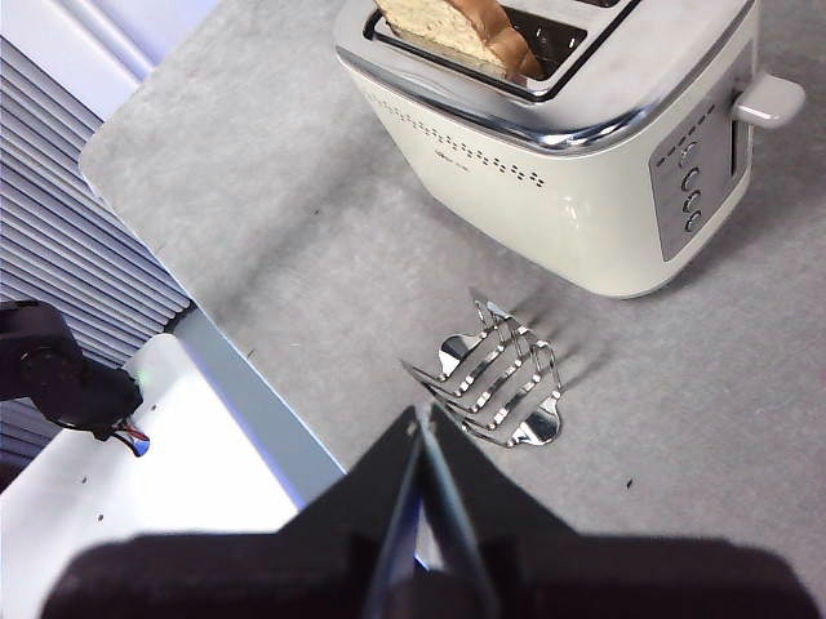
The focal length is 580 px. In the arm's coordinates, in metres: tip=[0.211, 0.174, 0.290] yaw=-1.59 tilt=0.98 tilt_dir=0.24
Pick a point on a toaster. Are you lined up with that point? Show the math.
Toaster: at (603, 167)
Where the gripper would land, going straight down: (587, 596)
Offset right in the image ≈ 0.052 m
Offset up in the image ≈ 0.169 m
Image right, in the arm's axes = (cos(yaw), sin(yaw)) = (cos(-1.59), sin(-1.59)) = (-0.019, -1.000)
Image up, in the arm's axes = (-sin(yaw), cos(yaw)) = (1.000, -0.019)
Move = offset right × image right + offset up × image up = 0.052 × (-0.019, -1.000) + 0.169 × (1.000, -0.019) = (0.168, -0.055) m
New position = tip + move = (0.211, 0.174) + (0.168, -0.055) = (0.379, 0.119) m
Distance to move = √(0.168² + (-0.055)²) = 0.177 m
Lined up (within 0.02 m)? 0.177 ≥ 0.02, so no
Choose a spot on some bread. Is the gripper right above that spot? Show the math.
Bread: at (474, 29)
Where the gripper would land, going straight down: (587, 596)
Offset right in the image ≈ 0.001 m
Offset up in the image ≈ 0.250 m
Image right, in the arm's axes = (cos(yaw), sin(yaw)) = (cos(-1.59), sin(-1.59)) = (-0.019, -1.000)
Image up, in the arm's axes = (-sin(yaw), cos(yaw)) = (1.000, -0.019)
Move = offset right × image right + offset up × image up = 0.001 × (-0.019, -1.000) + 0.250 × (1.000, -0.019) = (0.250, -0.006) m
New position = tip + move = (0.211, 0.174) + (0.250, -0.006) = (0.461, 0.168) m
Distance to move = √(0.250² + (-0.006)²) = 0.250 m
Lined up (within 0.02 m)? 0.250 ≥ 0.02, so no
